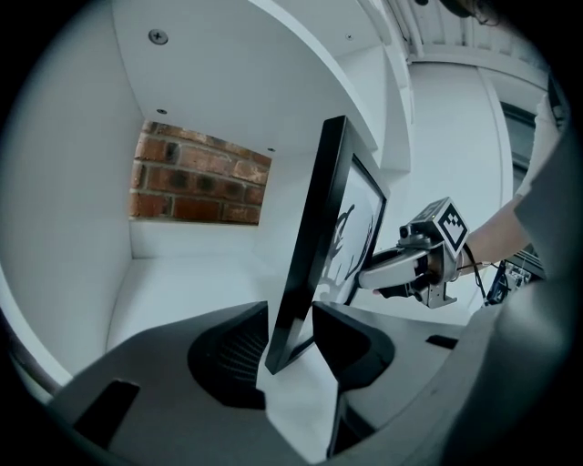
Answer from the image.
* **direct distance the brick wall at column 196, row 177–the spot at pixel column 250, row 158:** 15.1 centimetres
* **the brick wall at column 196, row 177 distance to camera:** 27.1 centimetres
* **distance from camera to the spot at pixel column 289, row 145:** 20.3 centimetres
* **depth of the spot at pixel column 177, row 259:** 21.3 centimetres
